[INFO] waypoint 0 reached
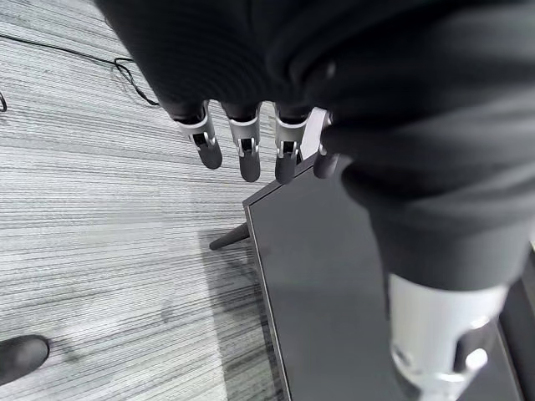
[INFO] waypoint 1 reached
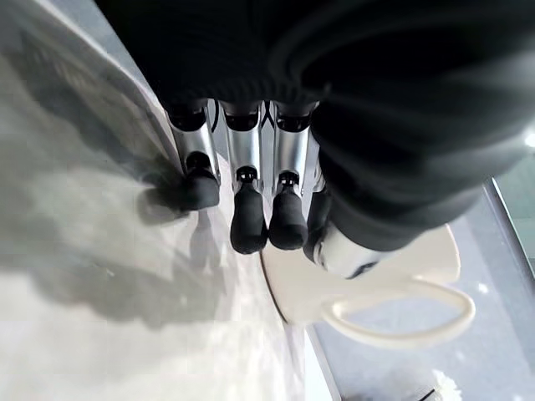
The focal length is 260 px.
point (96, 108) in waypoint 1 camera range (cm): 9.0
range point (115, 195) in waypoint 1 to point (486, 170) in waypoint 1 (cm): 10.1
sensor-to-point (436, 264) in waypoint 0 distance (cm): 6.9
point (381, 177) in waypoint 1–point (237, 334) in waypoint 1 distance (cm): 12.0
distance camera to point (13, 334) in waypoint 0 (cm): 43.7
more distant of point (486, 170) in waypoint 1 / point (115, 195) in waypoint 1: point (115, 195) in waypoint 1
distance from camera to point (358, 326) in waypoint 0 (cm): 37.1
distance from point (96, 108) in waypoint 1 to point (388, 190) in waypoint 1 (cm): 9.8
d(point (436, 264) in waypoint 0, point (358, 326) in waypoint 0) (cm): 34.4
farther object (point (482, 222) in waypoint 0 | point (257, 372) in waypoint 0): point (257, 372) in waypoint 0
